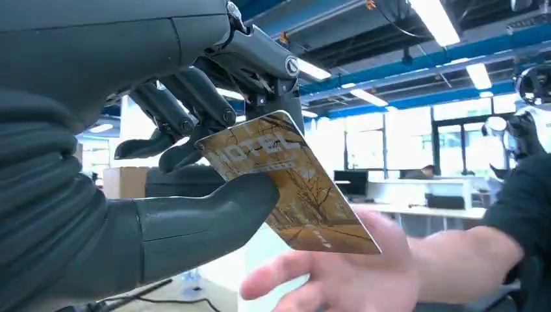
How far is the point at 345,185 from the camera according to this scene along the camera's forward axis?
8.548 ft

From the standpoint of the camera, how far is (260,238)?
54.8cm

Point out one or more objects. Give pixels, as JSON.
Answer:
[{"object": "card", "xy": [292, 188]}]

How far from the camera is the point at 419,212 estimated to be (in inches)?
81.00

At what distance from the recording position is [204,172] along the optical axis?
0.623 metres

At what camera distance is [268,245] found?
0.559 meters
